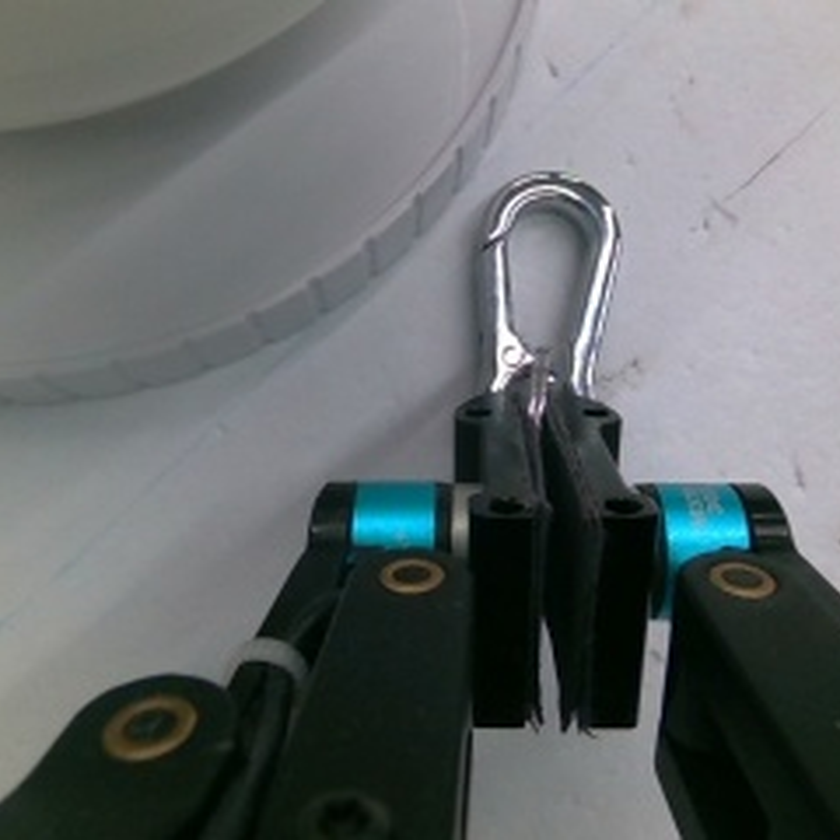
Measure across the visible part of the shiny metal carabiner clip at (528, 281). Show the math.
True size: about 2.1 cm
Edge pixels: (480, 280), (610, 285)
Apparent size = sqrt((610 - 480)^2 + (285 - 280)^2) = 130 px
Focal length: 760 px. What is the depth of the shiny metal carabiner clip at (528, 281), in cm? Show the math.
Depth = focal length * true size / apparent size = 760 * 2.1 / 130 = 12.3 cm
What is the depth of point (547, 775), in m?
0.114
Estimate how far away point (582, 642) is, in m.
0.079
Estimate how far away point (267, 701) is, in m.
0.061
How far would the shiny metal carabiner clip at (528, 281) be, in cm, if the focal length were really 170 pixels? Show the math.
Depth = focal length * true size / apparent size = 170 * 2.1 / 130 = 2.7 cm
